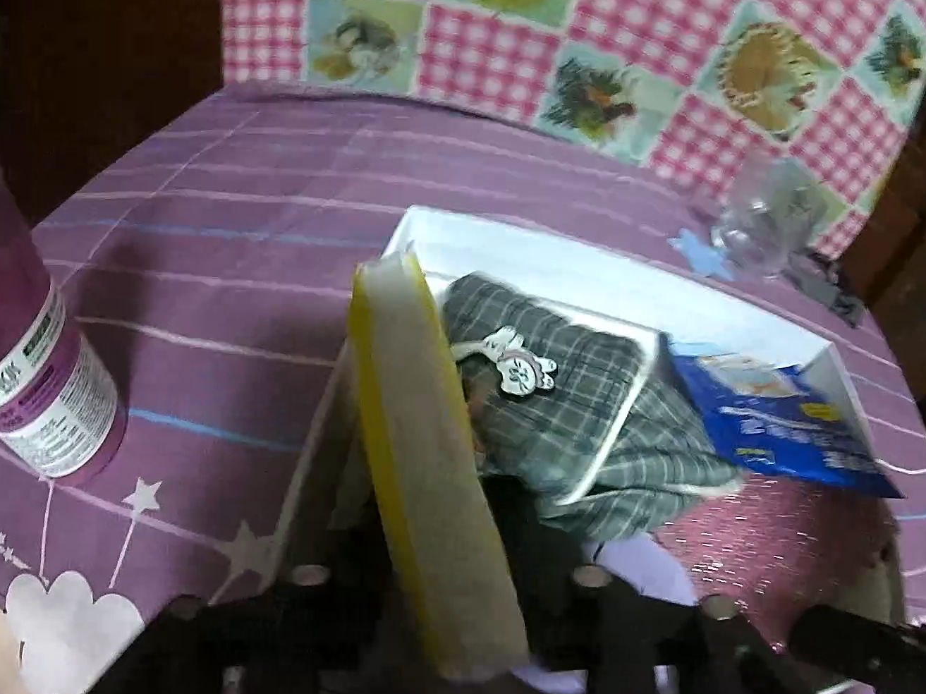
Question: Check which of the yellow tissue pack and the white box is farther from the camera.
Answer: the white box

Question: The grey plaid pouch — depth? A rough figure will do.
Answer: 12 centimeters

Question: Find the true width of the yellow tissue pack. A rough figure will do.
Answer: 2 centimeters

